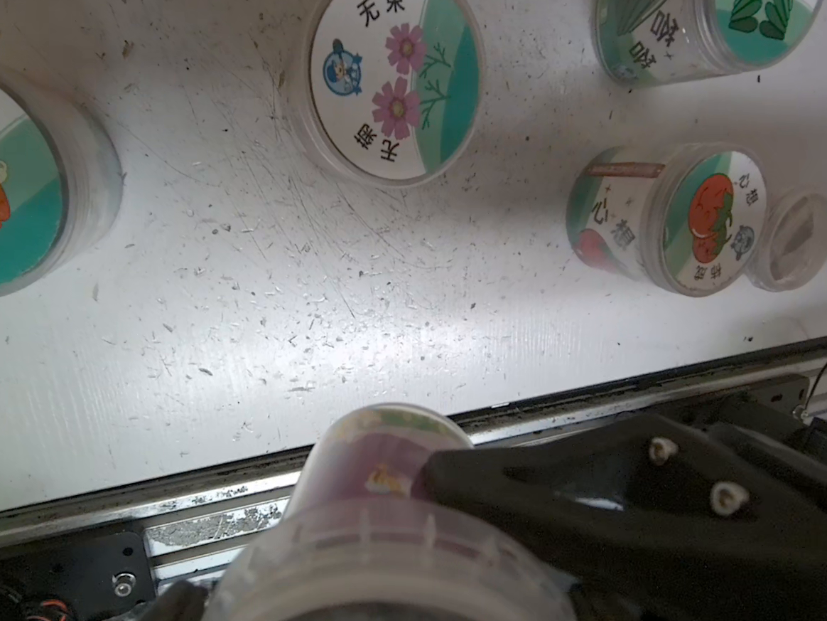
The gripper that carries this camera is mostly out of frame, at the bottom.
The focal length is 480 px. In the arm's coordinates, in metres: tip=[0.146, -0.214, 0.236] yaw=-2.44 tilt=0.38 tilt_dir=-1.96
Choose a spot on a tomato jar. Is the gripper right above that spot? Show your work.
Tomato jar: pixel (667, 209)
Going straight down, the gripper lands at: (389, 604)
Gap right in the picture ≈ 0.207 m
Gap up in the picture ≈ 0.061 m
Picture right, in the arm's axes = (cos(yaw), sin(yaw)) = (cos(-2.44), sin(-2.44)) = (-0.764, -0.645)
Picture up, in the arm's axes = (-sin(yaw), cos(yaw)) = (0.645, -0.764)
Move = gap right · picture right + gap up · picture up = 0.207 · (-0.764, -0.645) + 0.061 · (0.645, -0.764) = (-0.119, -0.180) m
Target = tip + move = (0.146, -0.214) + (-0.119, -0.180) = (0.027, -0.394) m
Length of the move = √((-0.119)² + (-0.180)²) = 0.216 m
Lined up (within 0.02 m)? 0.216 ≥ 0.02, so no
